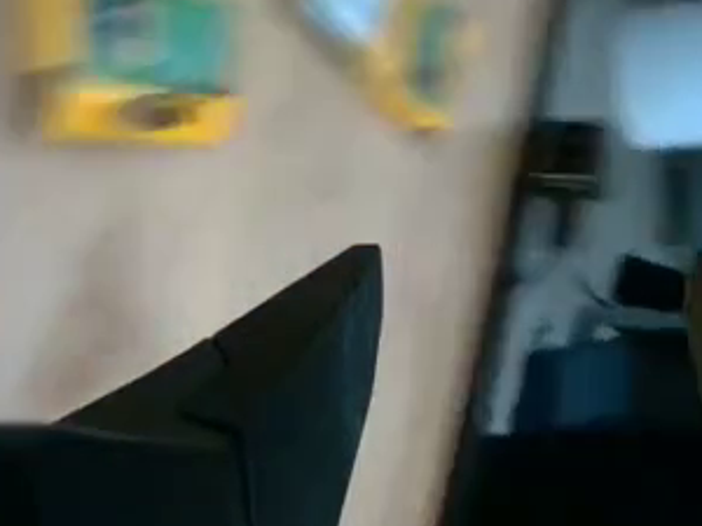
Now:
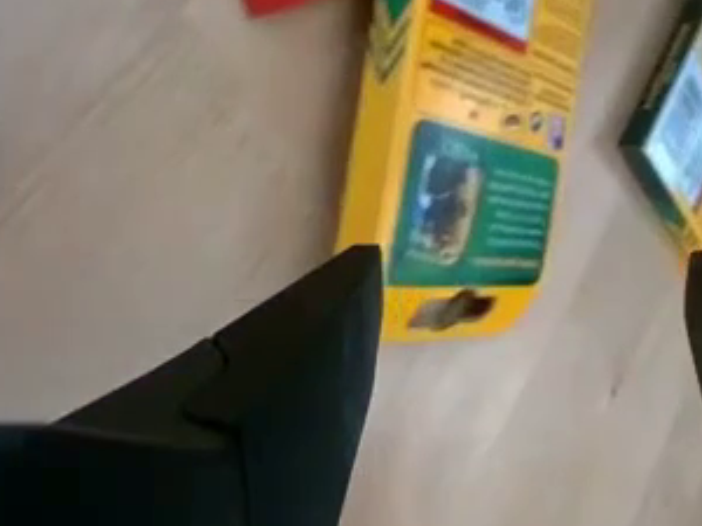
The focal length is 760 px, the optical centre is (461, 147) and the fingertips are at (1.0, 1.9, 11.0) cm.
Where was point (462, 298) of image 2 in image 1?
[160, 106]
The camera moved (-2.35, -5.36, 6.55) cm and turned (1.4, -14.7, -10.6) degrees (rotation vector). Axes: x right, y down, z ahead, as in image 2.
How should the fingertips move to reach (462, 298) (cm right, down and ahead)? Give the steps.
In image 1: (160, 106)
Lens distortion: small
Corrected for the turn = (160, 106) rotated by (-1.4, 14.7, 10.6) degrees = (378, 93)
Parallax in y = 93 - 298 = -205 px
Pixels from centre = 93 - 147 = -54 px
Depth = (focal length * move down - pixels from centre * move ahead) / parallax = (760 * (-5.36) - (-54) * 6.55) / (-205) = (-4073.6 - (-353.7)) / (-205) = -3719.9 / (-205) = 18.1 cm
Right of the camera = (x - centre x) * depth / focal length = (462 - 461) * 18.1 / 760 = 0.0 cm
Down from the camera = (y - centre y) * depth / focal length = (298 - 147) * 18.1 / 760 = 3.6 cm
From the fingertips = (right, down, depth) - fingertips = (0.0, 3.6, 18.1) - (1.0, 1.9, 11.0) = (-1.0, 1.7, 7.1) cm
Is that point where the fingertips would close? no
